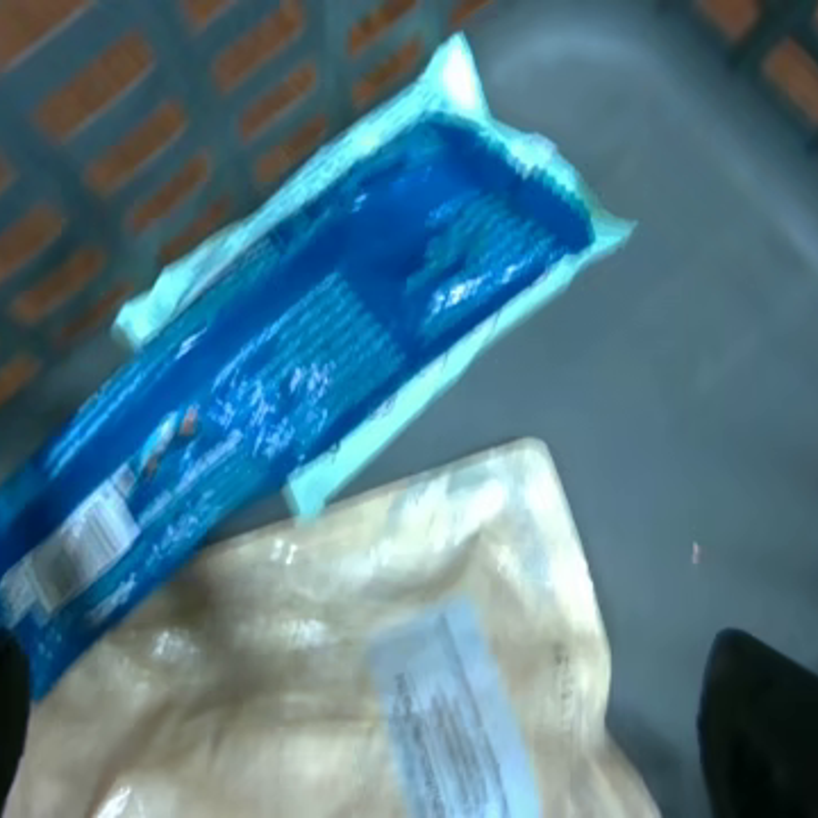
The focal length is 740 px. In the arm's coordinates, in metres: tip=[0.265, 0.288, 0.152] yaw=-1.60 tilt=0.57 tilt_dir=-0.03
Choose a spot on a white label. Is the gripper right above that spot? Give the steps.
White label: pixel (460, 753)
Going straight down, the gripper lands at: (350, 573)
Error right in the image ≈ 0.028 m
Error up in the image ≈ -0.041 m
Image right, in the arm's axes = (cos(yaw), sin(yaw)) = (cos(-1.60), sin(-1.60)) = (-0.029, -1.000)
Image up, in the arm's axes = (-sin(yaw), cos(yaw)) = (1.000, -0.029)
Move = error right × image right + error up × image up = 0.028 × (-0.029, -1.000) + (-0.041) × (1.000, -0.029) = (-0.042, -0.027) m
New position = tip + move = (0.265, 0.288) + (-0.042, -0.027) = (0.223, 0.261) m
Length of the move = √((-0.042)² + (-0.027)²) = 0.050 m
Lined up (within 0.02 m)? 0.050 ≥ 0.02, so no
